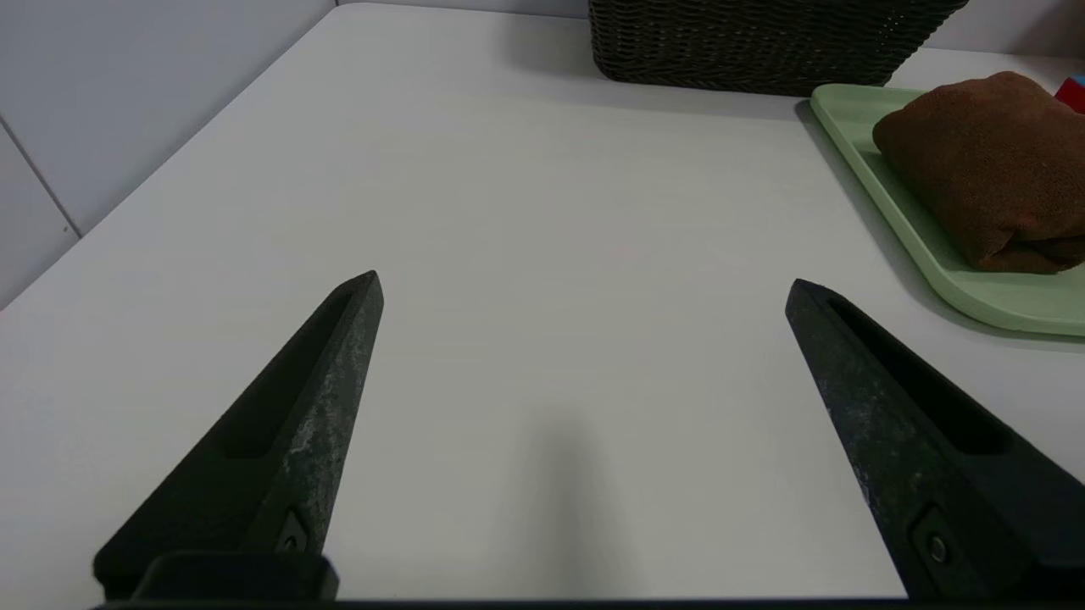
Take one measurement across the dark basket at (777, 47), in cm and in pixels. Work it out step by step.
Actual span: about 24.0 cm
Edges: (592, 47), (917, 47)
Span in pixels = 917 - 592 = 325 px
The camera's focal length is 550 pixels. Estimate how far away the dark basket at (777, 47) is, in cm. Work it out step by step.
Distance = focal length * actual span / span in pixels = 550 * 24.0 / 325 = 40.6 cm
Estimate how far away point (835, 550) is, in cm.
17.8
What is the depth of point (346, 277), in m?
0.261
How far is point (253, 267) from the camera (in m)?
0.262
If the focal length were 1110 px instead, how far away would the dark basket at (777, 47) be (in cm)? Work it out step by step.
Distance = focal length * actual span / span in pixels = 1110 * 24.0 / 325 = 82.0 cm
